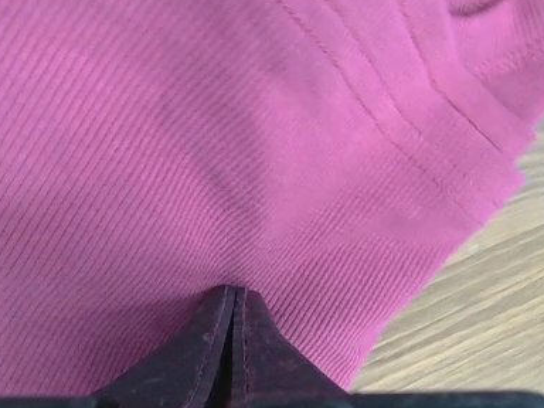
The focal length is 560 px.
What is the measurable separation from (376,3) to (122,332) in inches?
3.91

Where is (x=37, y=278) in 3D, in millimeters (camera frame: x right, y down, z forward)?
(-52, 16, 119)

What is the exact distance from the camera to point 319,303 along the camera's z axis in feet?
0.499

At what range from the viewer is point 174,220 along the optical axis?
12.6 cm

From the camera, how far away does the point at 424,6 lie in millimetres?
140

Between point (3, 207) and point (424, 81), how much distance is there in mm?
109

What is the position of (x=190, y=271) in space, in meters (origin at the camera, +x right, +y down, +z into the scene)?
(-0.020, 0.016, 0.132)

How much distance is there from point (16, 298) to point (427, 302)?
5.33 inches

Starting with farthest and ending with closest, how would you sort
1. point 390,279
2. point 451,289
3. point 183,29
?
1. point 451,289
2. point 390,279
3. point 183,29

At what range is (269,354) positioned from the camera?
3.70 inches

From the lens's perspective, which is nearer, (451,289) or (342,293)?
(342,293)

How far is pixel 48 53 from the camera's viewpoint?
106 millimetres

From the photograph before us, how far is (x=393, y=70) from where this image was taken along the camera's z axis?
0.145 meters

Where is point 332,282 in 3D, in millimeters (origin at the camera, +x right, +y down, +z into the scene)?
(17, 22, 154)

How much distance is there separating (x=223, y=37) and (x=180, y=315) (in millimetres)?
67

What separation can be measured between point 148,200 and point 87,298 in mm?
28

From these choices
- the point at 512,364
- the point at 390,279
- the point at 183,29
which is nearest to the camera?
the point at 183,29

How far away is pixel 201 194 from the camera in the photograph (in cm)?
12.7

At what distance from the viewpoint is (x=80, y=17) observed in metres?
0.106

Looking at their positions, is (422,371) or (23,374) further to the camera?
(422,371)

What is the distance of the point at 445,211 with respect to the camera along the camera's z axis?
0.165m

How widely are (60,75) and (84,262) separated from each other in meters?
0.040

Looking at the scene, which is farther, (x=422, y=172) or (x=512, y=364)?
(x=512, y=364)
